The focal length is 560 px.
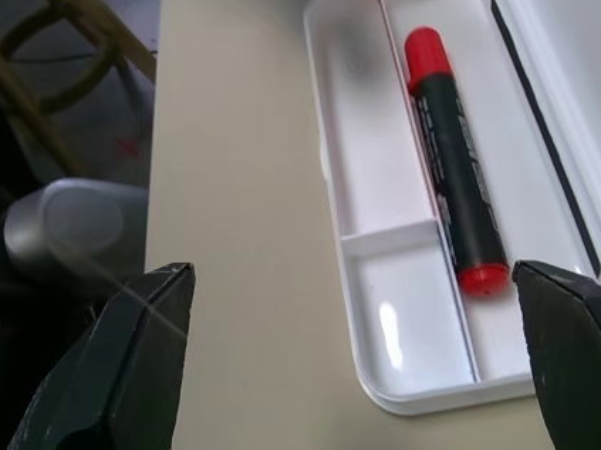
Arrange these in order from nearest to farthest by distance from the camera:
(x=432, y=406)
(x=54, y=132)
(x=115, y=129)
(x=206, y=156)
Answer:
(x=432, y=406) → (x=206, y=156) → (x=54, y=132) → (x=115, y=129)

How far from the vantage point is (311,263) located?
0.221 m

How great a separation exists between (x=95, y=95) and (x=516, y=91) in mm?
1406

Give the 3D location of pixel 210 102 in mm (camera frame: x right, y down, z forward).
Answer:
(-44, -60, 281)

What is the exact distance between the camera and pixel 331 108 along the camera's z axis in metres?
0.255

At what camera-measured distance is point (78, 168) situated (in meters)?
1.240

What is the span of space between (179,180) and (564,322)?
197 mm

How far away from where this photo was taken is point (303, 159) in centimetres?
24.8

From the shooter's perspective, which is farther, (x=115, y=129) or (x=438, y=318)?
(x=115, y=129)

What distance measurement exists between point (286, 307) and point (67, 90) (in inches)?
40.94

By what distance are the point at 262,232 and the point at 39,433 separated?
0.164 metres

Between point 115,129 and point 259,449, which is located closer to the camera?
point 259,449

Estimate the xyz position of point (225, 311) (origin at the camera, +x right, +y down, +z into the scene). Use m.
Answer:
(-0.030, 0.034, 0.220)

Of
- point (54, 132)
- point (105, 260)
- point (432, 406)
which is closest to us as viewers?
point (432, 406)

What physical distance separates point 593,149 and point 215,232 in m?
0.149

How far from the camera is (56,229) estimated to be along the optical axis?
0.405m

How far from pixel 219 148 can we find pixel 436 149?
0.103 m

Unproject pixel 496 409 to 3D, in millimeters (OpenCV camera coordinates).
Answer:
(63, 59, 176)

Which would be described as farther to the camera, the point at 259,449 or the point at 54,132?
the point at 54,132

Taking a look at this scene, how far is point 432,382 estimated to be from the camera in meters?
0.182

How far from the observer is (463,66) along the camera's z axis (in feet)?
0.800

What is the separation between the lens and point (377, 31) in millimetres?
271

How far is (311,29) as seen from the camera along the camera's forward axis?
0.908 ft
